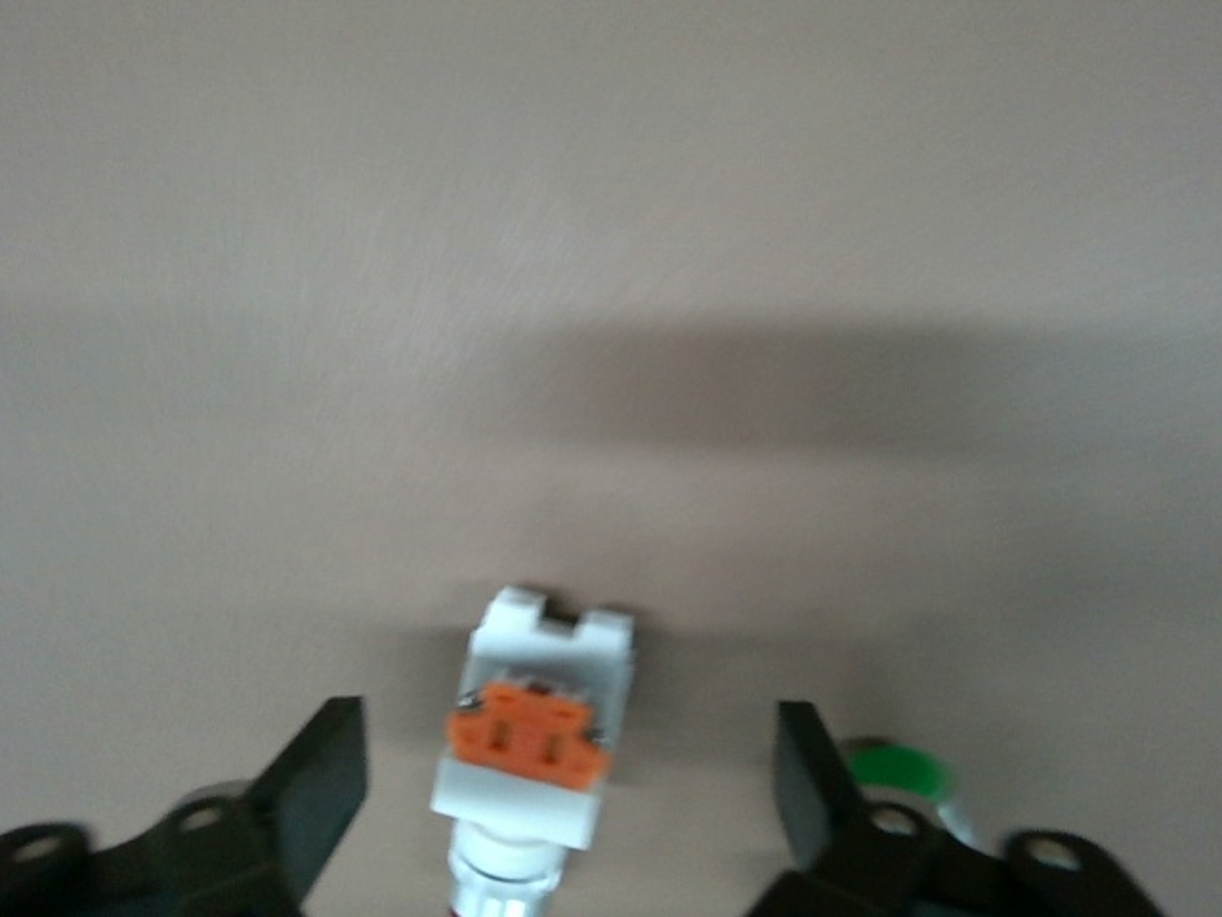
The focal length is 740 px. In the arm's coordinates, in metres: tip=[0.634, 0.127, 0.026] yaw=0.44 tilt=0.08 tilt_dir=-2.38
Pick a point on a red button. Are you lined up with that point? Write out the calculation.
Red button: pixel (537, 738)
Going straight down, the gripper lands at: (570, 745)
Error right in the picture ≈ -0.008 m
Error up in the picture ≈ 0.003 m
Picture right, in the arm's axes = (cos(yaw), sin(yaw)) = (cos(0.44), sin(0.44)) = (0.905, 0.426)
Picture up, in the arm's axes = (-sin(yaw), cos(yaw)) = (-0.426, 0.905)
Move = error right · picture right + error up · picture up = -0.008 · (0.905, 0.426) + 0.003 · (-0.426, 0.905) = (-0.009, -0.001) m
Goal = tip + move = (0.634, 0.127) + (-0.009, -0.001) = (0.625, 0.126) m
Length of the move = √((-0.009)² + (-0.001)²) = 0.009 m
Lined up (within 0.02 m)? 0.009 < 0.02, so yes
